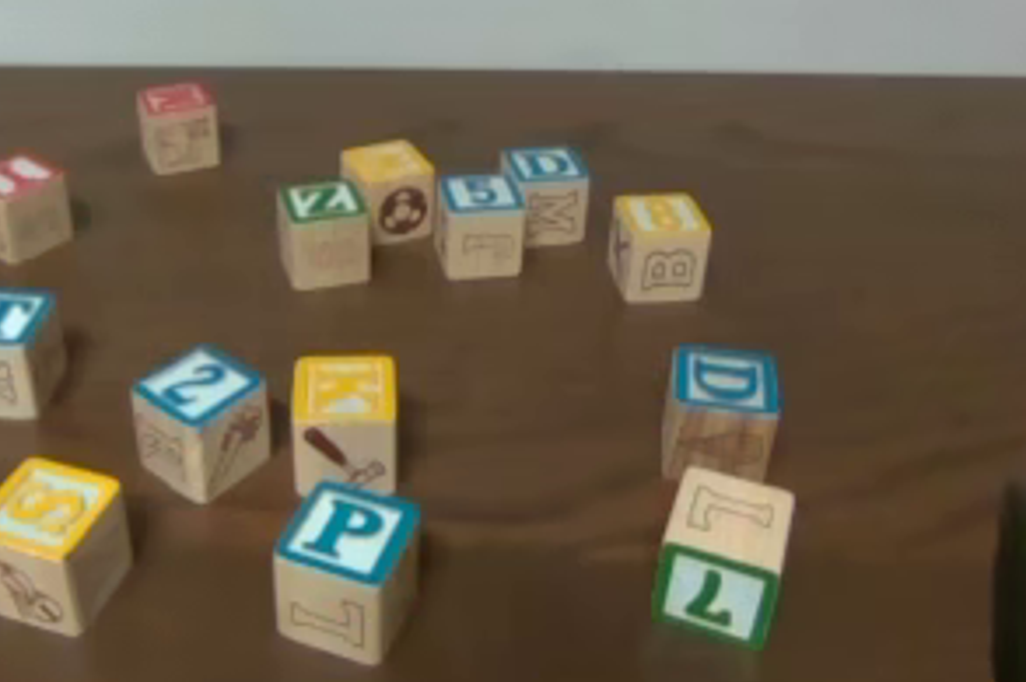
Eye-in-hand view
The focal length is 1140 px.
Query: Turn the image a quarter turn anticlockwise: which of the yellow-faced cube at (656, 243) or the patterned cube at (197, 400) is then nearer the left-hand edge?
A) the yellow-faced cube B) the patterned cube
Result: A)
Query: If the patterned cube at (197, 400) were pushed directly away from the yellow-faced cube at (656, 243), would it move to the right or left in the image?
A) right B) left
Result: B)
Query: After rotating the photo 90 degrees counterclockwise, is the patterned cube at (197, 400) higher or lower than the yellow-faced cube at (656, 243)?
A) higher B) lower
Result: B)
